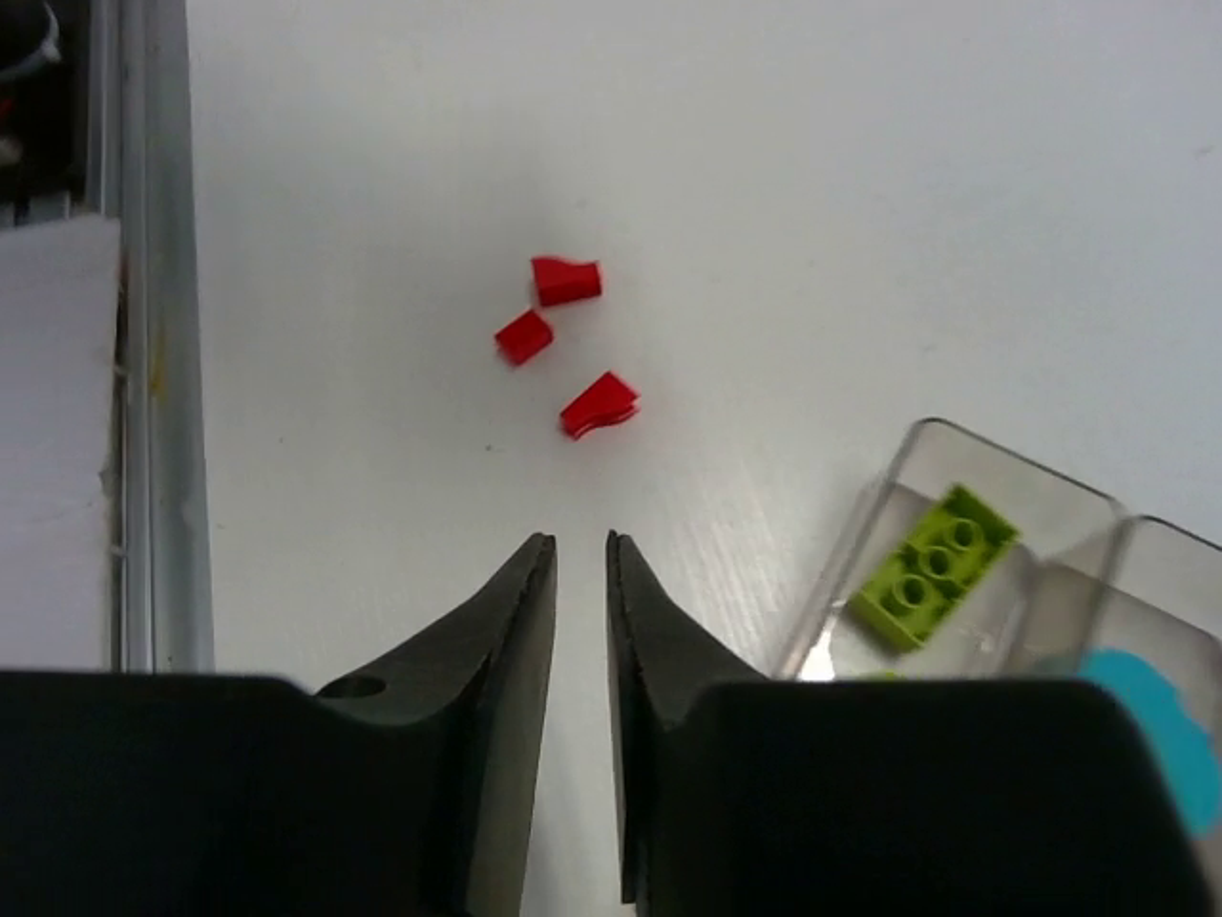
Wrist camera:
Which piece, right or left, would the yellow-green plastic lego near (927, 577) land in if the picture were sliced top to bottom at a point between the small red lego near (608, 402) and the yellow-green plastic lego near (927, 577)? -> right
If the photo were read like a map with north at the top, which of the yellow-green plastic lego near (927, 577) or the small red lego near (608, 402) would be further north? -> the small red lego
If this photo were flipped top to bottom, which half would the yellow-green plastic lego near (927, 577) appear in, right or left? -> right
